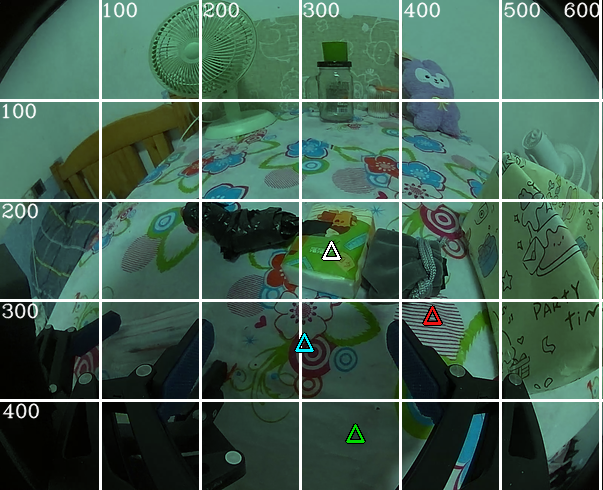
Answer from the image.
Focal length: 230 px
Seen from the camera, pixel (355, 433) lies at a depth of 0.102 m.
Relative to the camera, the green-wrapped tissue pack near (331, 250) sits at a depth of 0.158 m.
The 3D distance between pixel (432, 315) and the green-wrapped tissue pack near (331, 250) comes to 0.088 m.
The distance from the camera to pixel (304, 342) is 0.145 m.
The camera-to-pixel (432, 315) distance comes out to 0.144 m.
